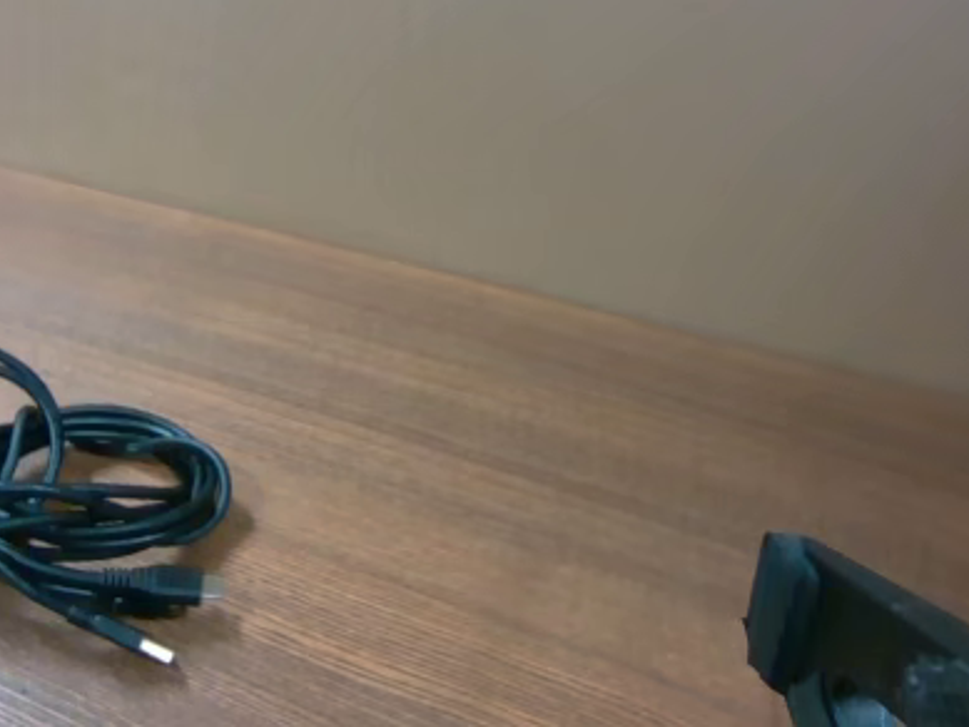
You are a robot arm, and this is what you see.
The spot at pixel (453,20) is 19.3 centimetres above the tabletop.
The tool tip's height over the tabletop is 19.1 centimetres.
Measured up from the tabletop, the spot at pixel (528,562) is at 0.0 centimetres.
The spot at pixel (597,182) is 9.6 centimetres above the tabletop.
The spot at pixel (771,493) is 0.0 centimetres above the tabletop.
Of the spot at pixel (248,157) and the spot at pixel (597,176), the spot at pixel (597,176) is higher.
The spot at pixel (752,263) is 6.1 centimetres above the tabletop.
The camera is 26.2 centimetres above the tabletop.
